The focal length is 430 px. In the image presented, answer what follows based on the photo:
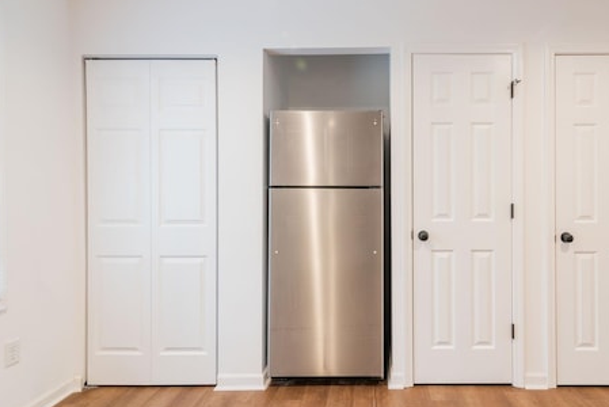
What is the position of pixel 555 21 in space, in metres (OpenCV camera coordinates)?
(1.57, -1.14, 2.47)

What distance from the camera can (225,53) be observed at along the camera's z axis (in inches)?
108

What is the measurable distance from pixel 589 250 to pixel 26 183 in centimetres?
331

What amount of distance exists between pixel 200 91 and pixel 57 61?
2.73 ft

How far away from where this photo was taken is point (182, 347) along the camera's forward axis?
112 inches

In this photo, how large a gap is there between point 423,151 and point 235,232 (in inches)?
51.1

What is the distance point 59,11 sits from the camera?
2743mm

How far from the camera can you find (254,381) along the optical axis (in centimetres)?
277

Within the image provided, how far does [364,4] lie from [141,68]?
4.78 feet

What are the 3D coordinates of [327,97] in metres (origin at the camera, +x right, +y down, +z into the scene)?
(0.20, -0.90, 3.57)

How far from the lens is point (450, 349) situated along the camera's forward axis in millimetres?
2635

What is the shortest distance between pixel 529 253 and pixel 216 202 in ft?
6.59

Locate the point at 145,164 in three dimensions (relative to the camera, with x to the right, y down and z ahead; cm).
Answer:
(-98, -25, 282)

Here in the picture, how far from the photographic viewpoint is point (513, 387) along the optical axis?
8.40 ft

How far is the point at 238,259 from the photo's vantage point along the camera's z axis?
277cm

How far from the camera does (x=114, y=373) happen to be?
2897mm

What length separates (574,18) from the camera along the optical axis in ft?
8.03

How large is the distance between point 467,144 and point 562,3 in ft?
3.48
